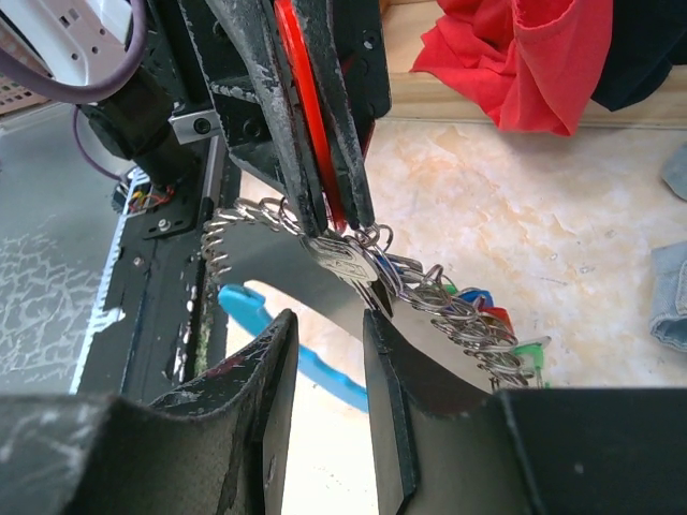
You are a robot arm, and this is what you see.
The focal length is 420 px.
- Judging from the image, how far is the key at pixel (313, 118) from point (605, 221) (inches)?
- Around 13.1in, point to point.
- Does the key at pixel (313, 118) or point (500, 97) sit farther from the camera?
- The more distant is point (500, 97).
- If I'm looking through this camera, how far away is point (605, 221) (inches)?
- 13.2in, roughly.
